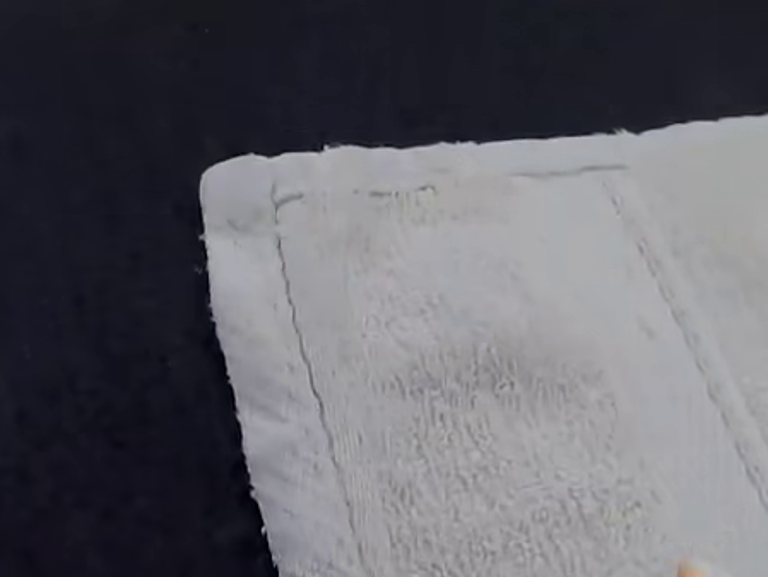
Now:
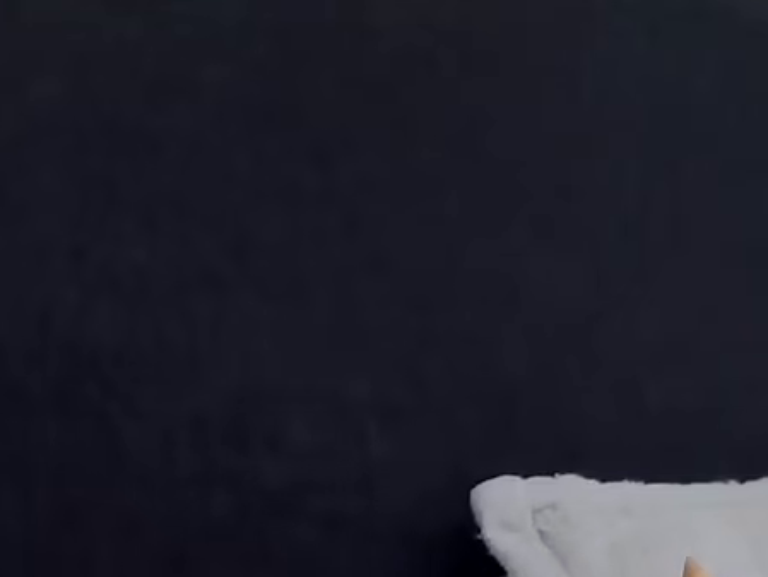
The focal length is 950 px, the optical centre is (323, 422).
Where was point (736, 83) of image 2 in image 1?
out of view
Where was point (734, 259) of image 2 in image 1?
out of view
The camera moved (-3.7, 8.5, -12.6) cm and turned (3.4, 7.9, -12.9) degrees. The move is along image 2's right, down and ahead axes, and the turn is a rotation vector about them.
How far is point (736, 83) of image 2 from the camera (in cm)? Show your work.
Match in image 1: out of view, so can't triangulate
Depth: about 39.0 cm
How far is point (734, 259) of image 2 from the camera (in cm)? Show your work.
Match in image 1: out of view, so can't triangulate
Depth: about 31.5 cm
